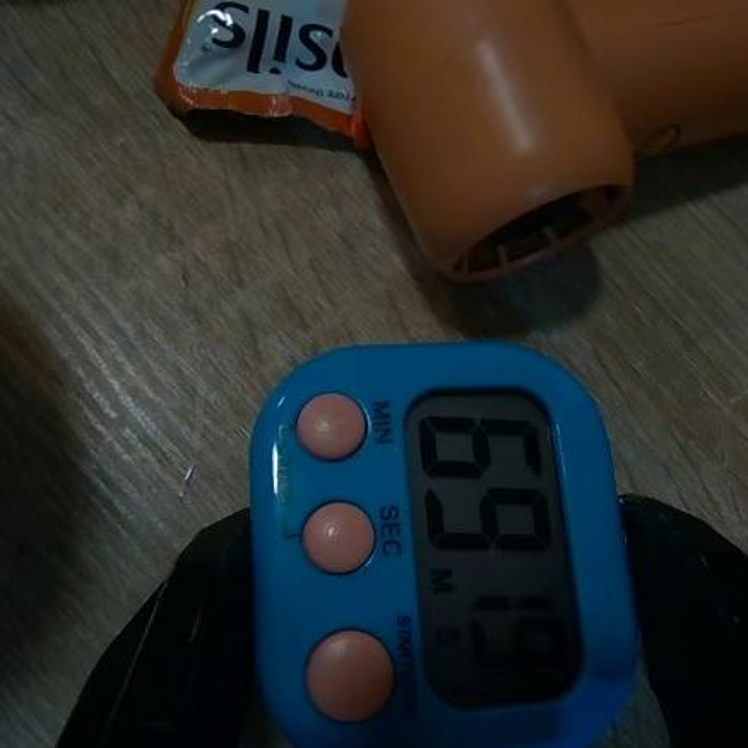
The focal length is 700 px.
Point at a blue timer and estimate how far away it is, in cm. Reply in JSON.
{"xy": [445, 608], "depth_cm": 9.0}
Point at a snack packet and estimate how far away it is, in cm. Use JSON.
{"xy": [264, 59], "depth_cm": 14.2}
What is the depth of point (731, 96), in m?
0.136
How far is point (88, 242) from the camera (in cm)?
13.4
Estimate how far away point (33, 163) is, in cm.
13.6
